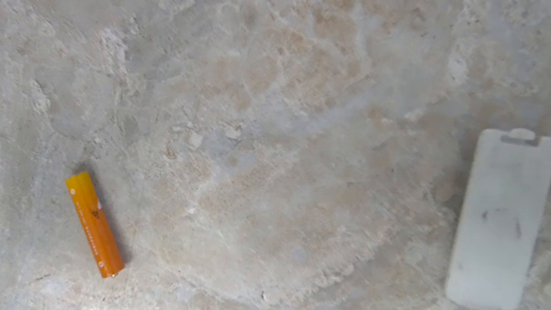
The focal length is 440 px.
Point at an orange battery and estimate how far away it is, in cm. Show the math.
Position in the image: (82, 193)
Edge pixels: (76, 175), (114, 274)
Apparent span = √((114 - 76)² + (274 - 175)²) = 106 px
True span ≈ 4.2 cm
Distance = focal length × true span / apparent span = 440 × 4.2 / 106 = 17.4 cm
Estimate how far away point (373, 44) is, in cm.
16.6
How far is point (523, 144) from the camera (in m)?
0.148
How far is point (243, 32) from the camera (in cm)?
17.7
